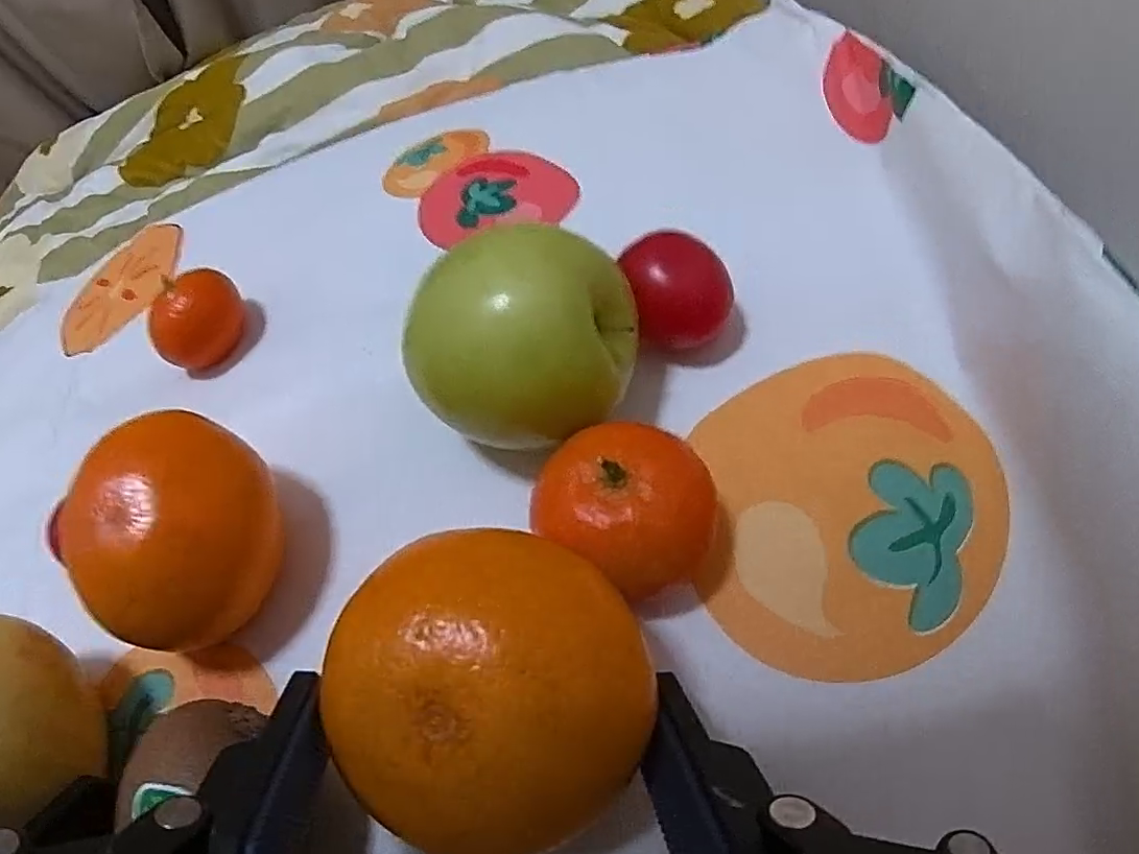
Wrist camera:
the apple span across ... 5.3 cm
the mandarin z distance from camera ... 11.8 cm
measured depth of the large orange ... 9.4 cm
